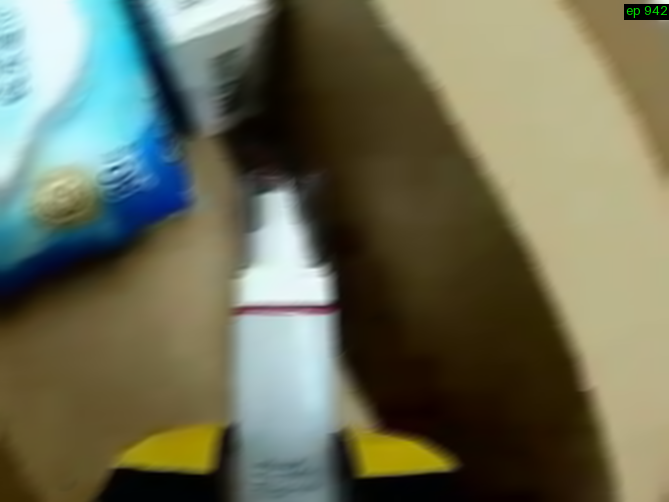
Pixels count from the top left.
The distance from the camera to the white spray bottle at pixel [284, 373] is 10 cm.
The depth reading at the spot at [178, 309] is 14 cm.
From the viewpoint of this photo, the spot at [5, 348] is 12 cm away.
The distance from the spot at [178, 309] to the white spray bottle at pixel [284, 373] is 6 cm.
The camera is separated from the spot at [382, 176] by 10 cm.
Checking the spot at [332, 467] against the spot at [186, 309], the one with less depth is the spot at [332, 467].
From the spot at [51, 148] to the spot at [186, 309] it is 7 cm.
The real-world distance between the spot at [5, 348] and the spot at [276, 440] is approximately 11 cm.
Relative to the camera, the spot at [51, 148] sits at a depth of 9 cm.
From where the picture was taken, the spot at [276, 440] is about 10 cm away.
